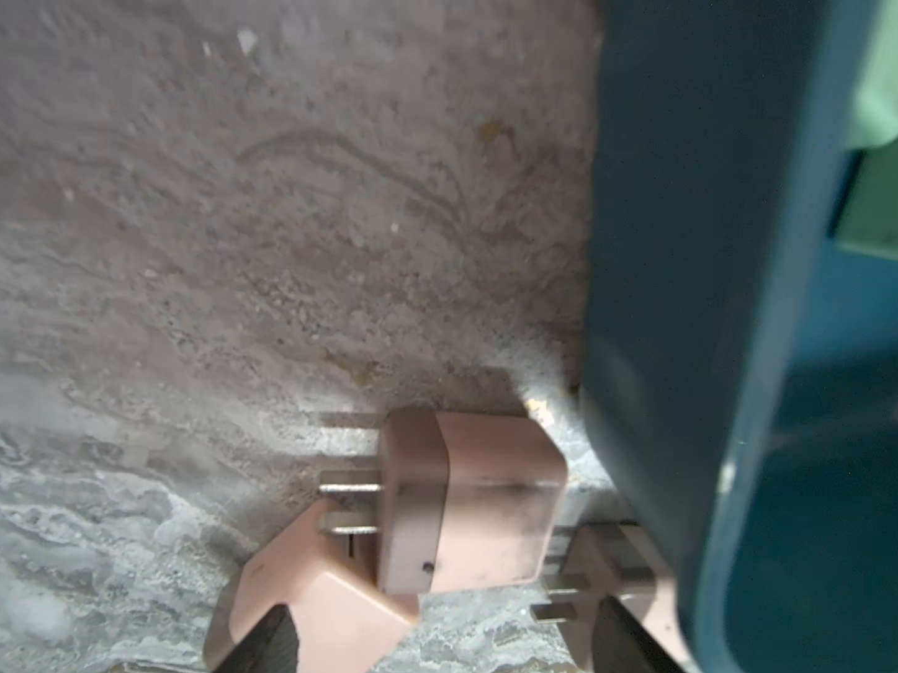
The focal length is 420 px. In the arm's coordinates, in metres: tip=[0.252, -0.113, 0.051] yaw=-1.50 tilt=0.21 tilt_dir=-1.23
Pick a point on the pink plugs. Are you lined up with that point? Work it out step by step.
Pink plugs: at (472, 503)
Going straight down, the gripper lands at: (437, 574)
Gap right in the image ~ 0.008 m
Gap up in the image ~ 0.018 m
Image right, in the arm's axes = (cos(yaw), sin(yaw)) = (cos(-1.50), sin(-1.50)) = (0.071, -0.997)
Image up, in the arm's axes = (-sin(yaw), cos(yaw)) = (0.997, 0.071)
Move = gap right * image right + gap up * image up = 0.008 * (0.071, -0.997) + 0.018 * (0.997, 0.071) = (0.019, -0.007) m
Goal = tip + move = (0.252, -0.113) + (0.019, -0.007) = (0.271, -0.120) m
Length of the move = sqrt(0.019**2 + (-0.007)**2) = 0.02025 m
Lined up (within 0.02 m)? 0.02025 >= 0.02, so no
